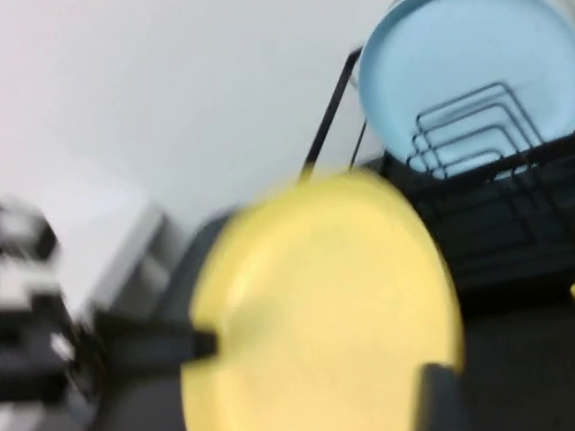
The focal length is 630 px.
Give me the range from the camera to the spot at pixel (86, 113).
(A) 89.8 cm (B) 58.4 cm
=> (A)
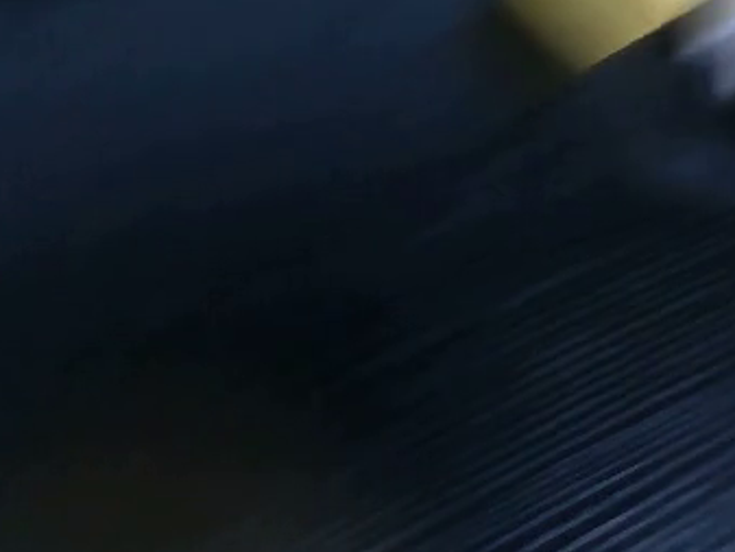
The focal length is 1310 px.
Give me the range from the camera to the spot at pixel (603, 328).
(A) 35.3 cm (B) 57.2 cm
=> (A)
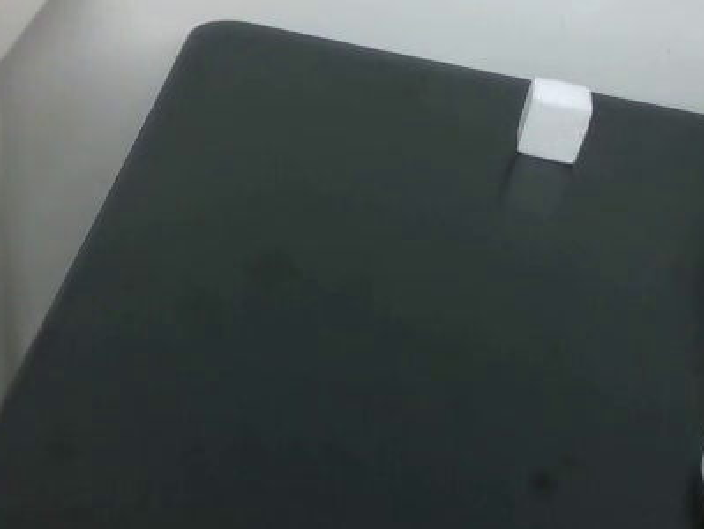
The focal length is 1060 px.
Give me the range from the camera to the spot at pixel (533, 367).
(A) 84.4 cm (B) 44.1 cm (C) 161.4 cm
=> (B)
